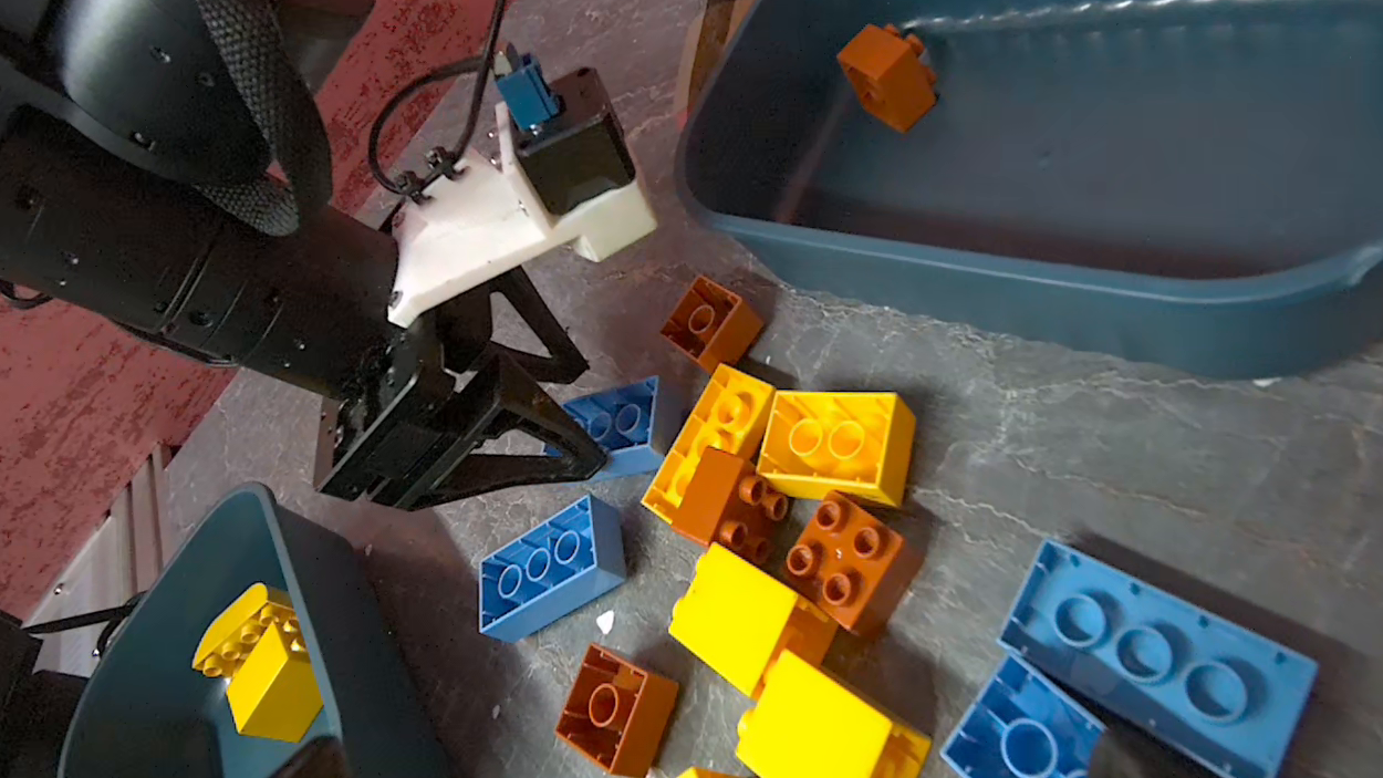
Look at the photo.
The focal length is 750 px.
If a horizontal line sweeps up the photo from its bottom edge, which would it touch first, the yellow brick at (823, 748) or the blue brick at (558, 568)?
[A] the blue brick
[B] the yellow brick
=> B
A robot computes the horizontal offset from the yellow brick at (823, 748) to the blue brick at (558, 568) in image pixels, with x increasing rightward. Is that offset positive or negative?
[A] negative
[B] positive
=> A
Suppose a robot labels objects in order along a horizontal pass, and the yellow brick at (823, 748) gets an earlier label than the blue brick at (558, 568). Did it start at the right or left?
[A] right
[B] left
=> A
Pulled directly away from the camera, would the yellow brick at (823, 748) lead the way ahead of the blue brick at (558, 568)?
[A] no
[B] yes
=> A
